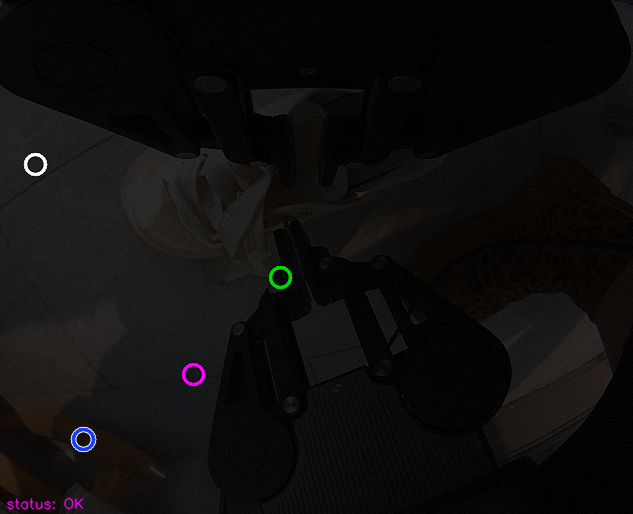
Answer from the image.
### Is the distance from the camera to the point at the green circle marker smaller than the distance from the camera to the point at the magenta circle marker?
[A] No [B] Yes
[B]

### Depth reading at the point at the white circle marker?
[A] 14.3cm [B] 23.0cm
[B]

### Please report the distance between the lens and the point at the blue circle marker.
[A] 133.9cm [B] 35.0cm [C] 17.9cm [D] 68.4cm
[B]

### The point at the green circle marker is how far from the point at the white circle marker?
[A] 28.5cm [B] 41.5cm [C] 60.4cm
[A]

